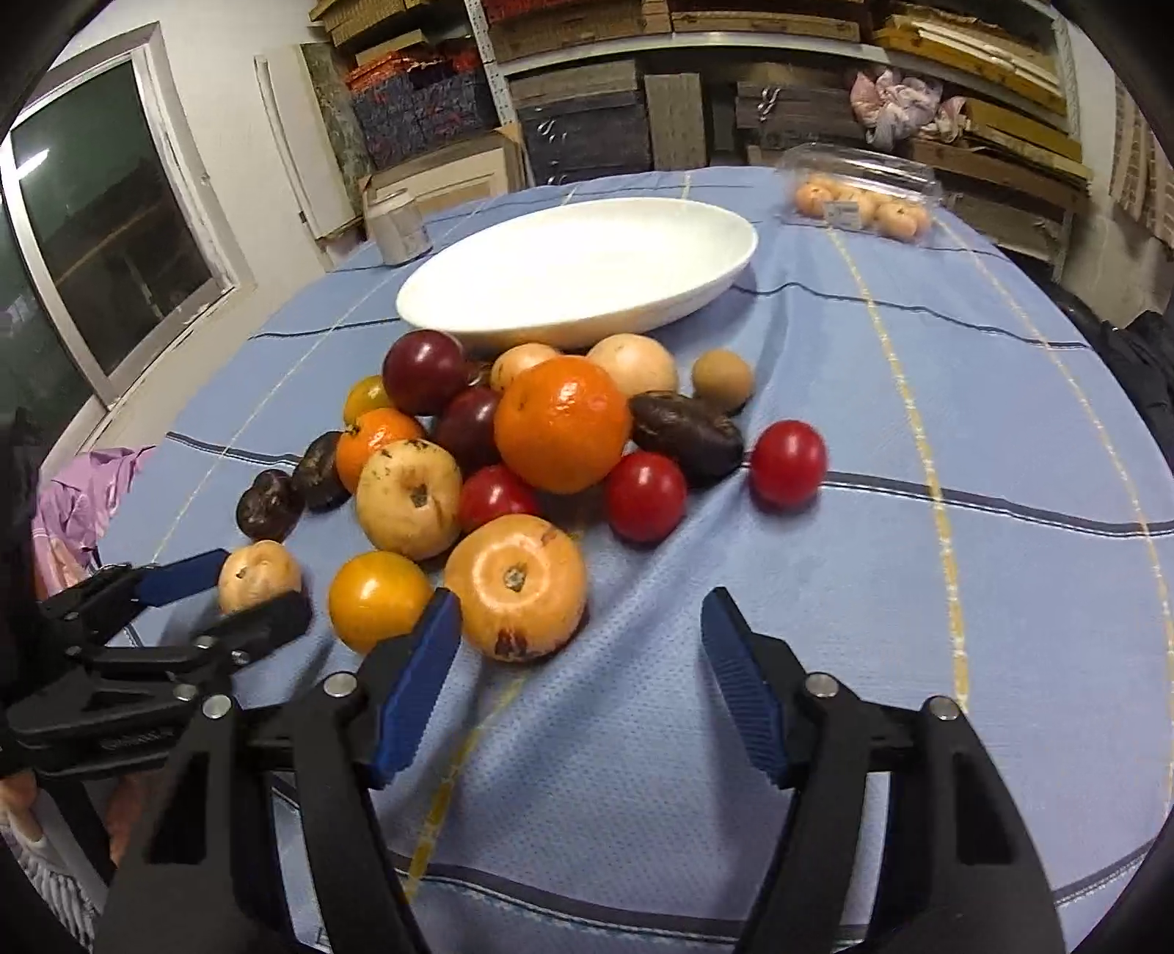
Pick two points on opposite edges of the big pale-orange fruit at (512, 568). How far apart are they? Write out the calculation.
Physical size ≈ 4.4 cm
Endpoints: (493, 520), (547, 654)
Apparent size = sqrt((547 - 493)^2 + (654 - 520)^2) = 144 px
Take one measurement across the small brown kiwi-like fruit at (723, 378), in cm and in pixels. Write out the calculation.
Physical size ≈ 2.9 cm
Endpoints: (693, 364), (752, 392)
Apparent size = sqrt((752 - 693)^2 + (392 - 364)^2) = 65 px
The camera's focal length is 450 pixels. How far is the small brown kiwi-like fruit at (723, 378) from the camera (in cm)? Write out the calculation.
Depth = focal length * physical size / apparent size = 450 * 2.9 / 65 = 20.1 cm
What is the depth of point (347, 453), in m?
0.182
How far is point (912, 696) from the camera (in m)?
0.101
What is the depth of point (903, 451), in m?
0.162
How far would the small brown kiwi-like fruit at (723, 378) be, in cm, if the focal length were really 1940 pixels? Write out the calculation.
Depth = focal length * physical size / apparent size = 1940 * 2.9 / 65 = 86.6 cm
